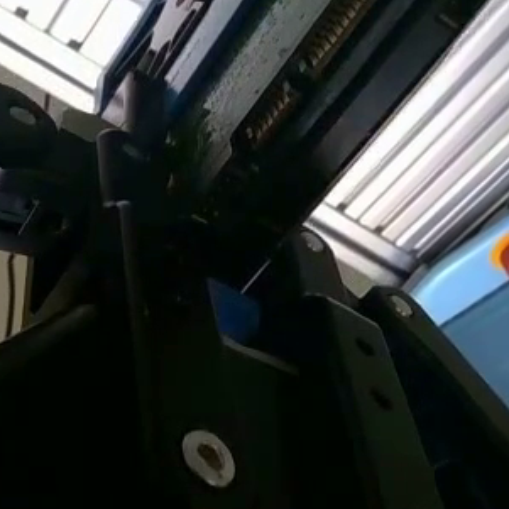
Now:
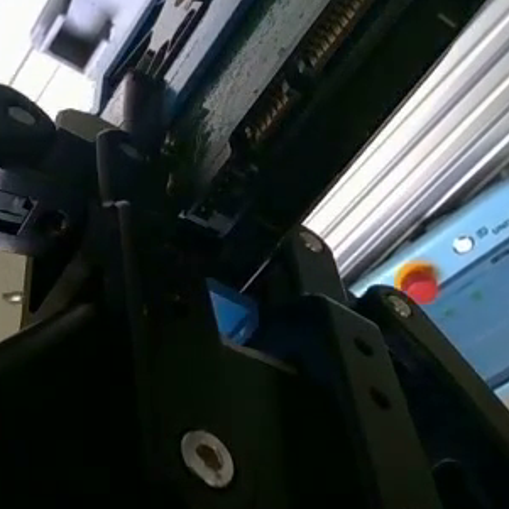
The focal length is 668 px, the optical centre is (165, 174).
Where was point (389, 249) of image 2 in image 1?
[481, 218]
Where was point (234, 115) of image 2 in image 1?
moved
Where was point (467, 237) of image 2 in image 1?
out of view
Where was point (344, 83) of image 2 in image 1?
moved
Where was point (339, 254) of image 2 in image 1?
[422, 225]
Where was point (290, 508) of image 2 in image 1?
on the gripper
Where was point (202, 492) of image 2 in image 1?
on the gripper
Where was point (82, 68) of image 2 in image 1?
out of view
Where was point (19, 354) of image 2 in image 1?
on the gripper
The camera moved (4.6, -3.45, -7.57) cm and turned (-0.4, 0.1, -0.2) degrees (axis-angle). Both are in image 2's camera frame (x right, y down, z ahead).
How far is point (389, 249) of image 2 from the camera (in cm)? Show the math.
Match in image 1: (481, 218)
Lens distortion: small
Corrected for the turn = (481, 218) rotated by (0.4, -0.1, 0.2) degrees = (479, 214)
Parallax in x = 479 - 389 = 90 px
Pixels from centre = 479 - 165 = 314 px
Depth = (focal length * move right - pixels from centre * move ahead) / parallax = (668 * 4.6 - 314 * (-7.57)) / 90 = (3072.8 - (-2376.98)) / 90 = 5449.78 / 90 = 60.6 cm
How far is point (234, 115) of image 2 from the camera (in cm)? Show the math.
Match in image 1: it moved, so can't triangulate
Depth by eye: about 11.4 cm
